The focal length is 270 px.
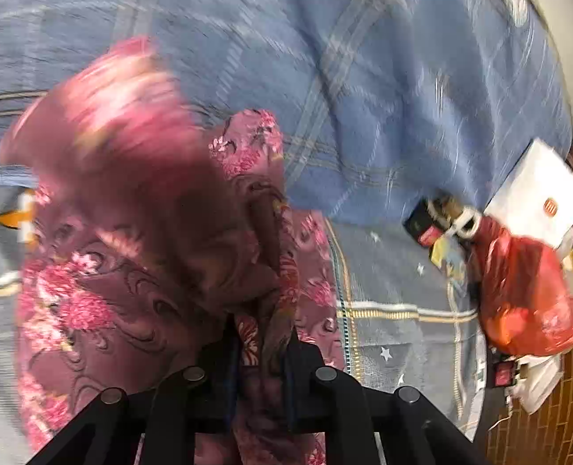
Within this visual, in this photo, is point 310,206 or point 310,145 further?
point 310,206

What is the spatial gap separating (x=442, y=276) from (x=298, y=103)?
1.181 ft

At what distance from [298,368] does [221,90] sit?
0.668ft

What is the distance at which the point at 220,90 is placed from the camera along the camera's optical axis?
19.3 centimetres

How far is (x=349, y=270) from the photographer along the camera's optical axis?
1.008ft

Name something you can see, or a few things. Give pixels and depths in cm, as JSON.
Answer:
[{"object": "blue quilt", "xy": [361, 95], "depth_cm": 22.1}]

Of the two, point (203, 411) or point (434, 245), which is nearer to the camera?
point (203, 411)

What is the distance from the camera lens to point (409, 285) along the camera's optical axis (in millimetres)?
346

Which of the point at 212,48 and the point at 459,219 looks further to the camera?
the point at 459,219

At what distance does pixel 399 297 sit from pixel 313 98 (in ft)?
0.844

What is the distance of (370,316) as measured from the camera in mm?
286

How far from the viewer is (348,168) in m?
0.286

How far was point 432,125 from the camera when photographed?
27.2 cm

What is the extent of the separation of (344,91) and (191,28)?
0.138 meters

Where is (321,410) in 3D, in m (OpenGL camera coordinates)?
(0.011, -0.047, -0.061)

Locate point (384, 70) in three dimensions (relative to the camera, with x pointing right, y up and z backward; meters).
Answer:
(0.092, 0.149, -0.206)

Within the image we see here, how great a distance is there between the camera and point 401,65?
0.204 meters

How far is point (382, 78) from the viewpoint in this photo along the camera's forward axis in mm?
211
